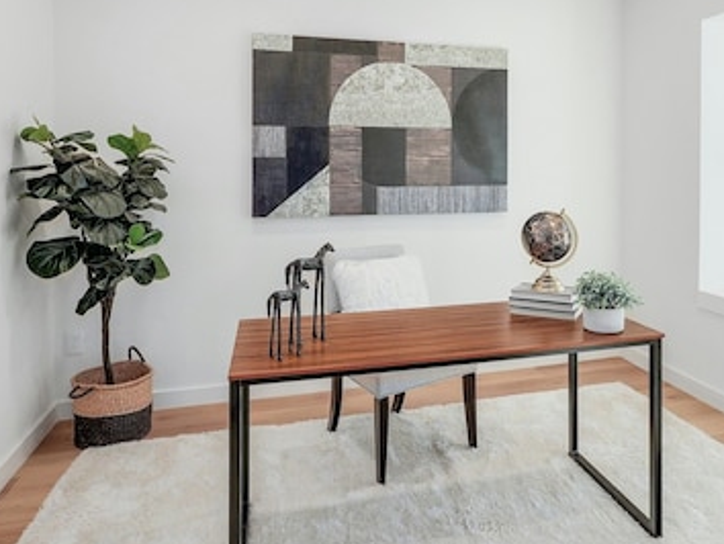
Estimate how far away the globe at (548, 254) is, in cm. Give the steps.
Edge pixels: (548, 210), (548, 291)
Physical size ≈ 30.3 cm
Size in pixels = 291 − 210 = 81 px
Focal length ≈ 570 px
Distance = focal length × physical size / size in pixels = 570 × 30.3 / 81 = 213.2 cm
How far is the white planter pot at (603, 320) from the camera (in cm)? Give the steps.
Edge pixels: (581, 321), (625, 321)
Physical size ≈ 14.7 cm
Size in pixels = 625 − 581 = 44 px
Distance = focal length × physical size / size in pixels = 570 × 14.7 / 44 = 190.4 cm
